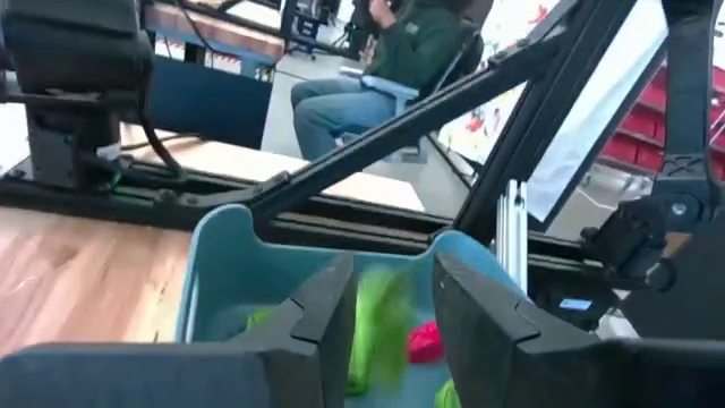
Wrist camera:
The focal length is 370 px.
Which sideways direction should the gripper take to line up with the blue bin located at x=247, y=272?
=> Left.
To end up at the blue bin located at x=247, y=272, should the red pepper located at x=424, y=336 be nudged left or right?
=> Left.
